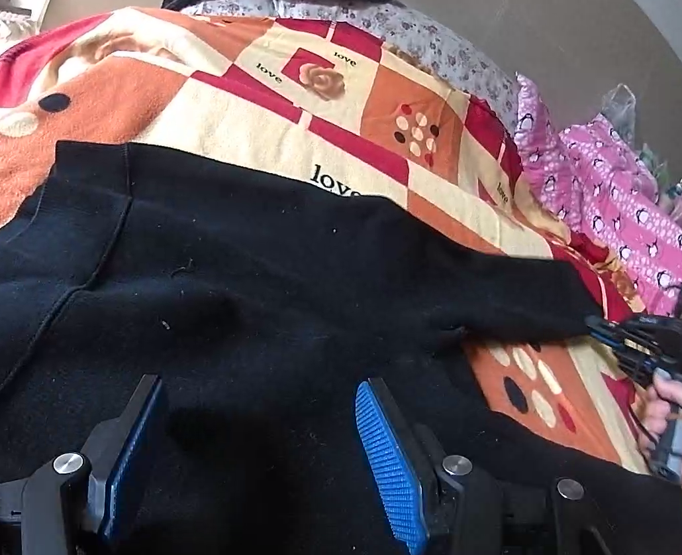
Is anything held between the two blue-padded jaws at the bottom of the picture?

No, nothing between them

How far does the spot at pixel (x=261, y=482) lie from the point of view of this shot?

0.120 meters from the camera.

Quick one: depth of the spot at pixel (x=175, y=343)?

0.141 meters or so.

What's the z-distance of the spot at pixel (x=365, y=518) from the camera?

It's 0.123 meters away.

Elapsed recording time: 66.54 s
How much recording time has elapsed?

The elapsed recording time is 66.54 seconds.

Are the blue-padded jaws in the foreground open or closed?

Open

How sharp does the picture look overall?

Slightly soft and grainy

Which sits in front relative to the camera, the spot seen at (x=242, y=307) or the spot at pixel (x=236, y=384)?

I'd say the spot at pixel (x=236, y=384).

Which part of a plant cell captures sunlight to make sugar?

The chloroplast

